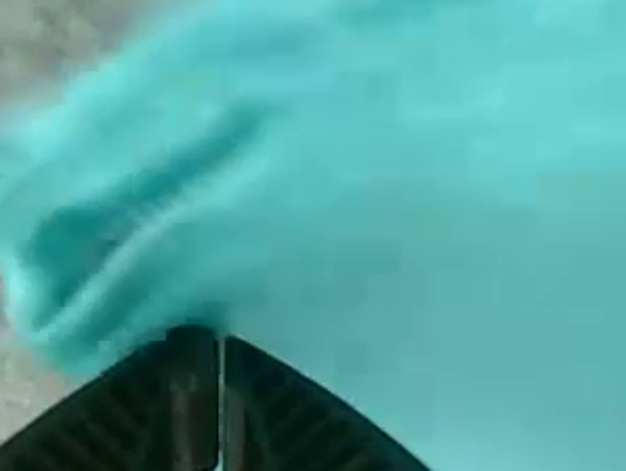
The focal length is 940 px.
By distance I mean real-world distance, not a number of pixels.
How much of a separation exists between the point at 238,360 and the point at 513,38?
57 millimetres

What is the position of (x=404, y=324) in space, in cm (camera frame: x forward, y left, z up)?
(15.1, -1.4, -1.4)

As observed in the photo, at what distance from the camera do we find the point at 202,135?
131mm

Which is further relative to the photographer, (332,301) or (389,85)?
(332,301)

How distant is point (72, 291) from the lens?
0.155m

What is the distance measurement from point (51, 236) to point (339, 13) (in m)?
0.063

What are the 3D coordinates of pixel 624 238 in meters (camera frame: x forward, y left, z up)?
(0.137, -0.044, 0.000)

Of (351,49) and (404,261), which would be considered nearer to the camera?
(351,49)

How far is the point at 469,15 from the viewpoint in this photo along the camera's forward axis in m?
0.124

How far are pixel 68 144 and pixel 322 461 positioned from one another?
6.4cm

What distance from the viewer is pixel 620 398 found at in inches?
6.18

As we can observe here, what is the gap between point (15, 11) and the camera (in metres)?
0.129

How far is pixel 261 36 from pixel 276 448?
5.2cm

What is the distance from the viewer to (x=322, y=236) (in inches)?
5.55

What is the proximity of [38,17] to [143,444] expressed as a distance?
0.198ft

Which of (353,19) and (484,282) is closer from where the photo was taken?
(353,19)

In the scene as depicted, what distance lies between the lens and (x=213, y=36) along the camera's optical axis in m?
0.126

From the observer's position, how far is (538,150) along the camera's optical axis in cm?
12.9

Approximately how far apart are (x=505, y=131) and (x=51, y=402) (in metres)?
0.103

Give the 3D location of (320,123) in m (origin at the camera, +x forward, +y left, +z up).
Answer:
(0.129, -0.001, 0.015)

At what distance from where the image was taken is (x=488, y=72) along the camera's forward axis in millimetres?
127
